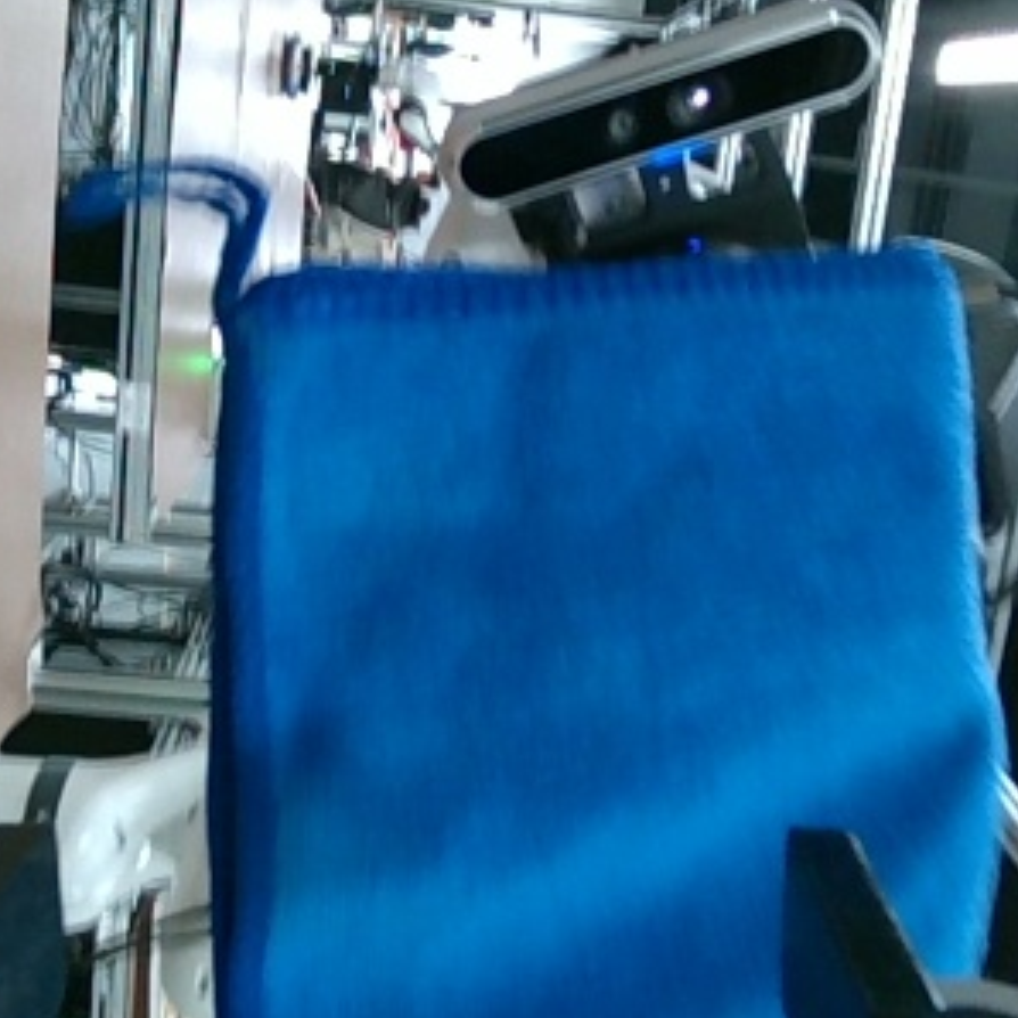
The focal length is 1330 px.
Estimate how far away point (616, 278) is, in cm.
20.4
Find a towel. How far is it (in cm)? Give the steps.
Pixel: (599, 708)
Edge pixels: (212, 695), (980, 561)
Size in the image = sqrt((980 - 212)**2 + (695 - 561)**2) = 780 px
True size ~ 12.3 cm
Distance from the camera = focal length * true size / size in the image = 1330 * 12.3 / 780 = 21.0 cm
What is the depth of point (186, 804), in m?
1.00
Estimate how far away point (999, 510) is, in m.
0.39
